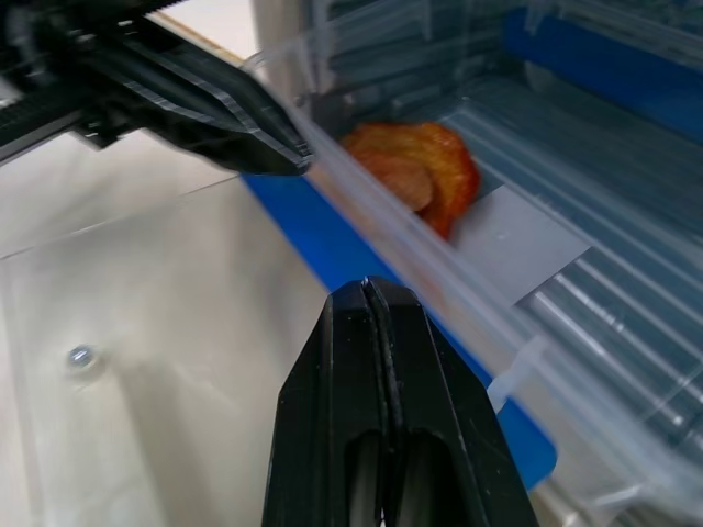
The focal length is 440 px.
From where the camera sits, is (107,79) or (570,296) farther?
(570,296)

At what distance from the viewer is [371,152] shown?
20.8cm

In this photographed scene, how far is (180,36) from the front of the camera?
0.120 m

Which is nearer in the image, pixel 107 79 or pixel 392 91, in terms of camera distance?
pixel 107 79

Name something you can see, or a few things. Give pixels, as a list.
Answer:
- blue clip strip (330, 257)

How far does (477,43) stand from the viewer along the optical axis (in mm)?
245

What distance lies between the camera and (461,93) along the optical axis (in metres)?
0.261

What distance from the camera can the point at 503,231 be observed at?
20.7cm

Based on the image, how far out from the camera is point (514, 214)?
21.3cm

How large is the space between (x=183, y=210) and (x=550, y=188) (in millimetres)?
204

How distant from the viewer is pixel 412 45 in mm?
221

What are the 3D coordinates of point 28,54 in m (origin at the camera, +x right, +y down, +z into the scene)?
(-0.083, -0.054, 0.112)

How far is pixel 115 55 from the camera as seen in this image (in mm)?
116

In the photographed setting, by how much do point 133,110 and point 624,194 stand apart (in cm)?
22.2

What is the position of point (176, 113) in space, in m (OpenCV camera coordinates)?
(-0.043, -0.038, 0.111)

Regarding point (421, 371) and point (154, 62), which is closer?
point (421, 371)

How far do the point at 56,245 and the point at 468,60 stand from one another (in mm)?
256

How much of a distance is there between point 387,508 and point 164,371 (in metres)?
0.148
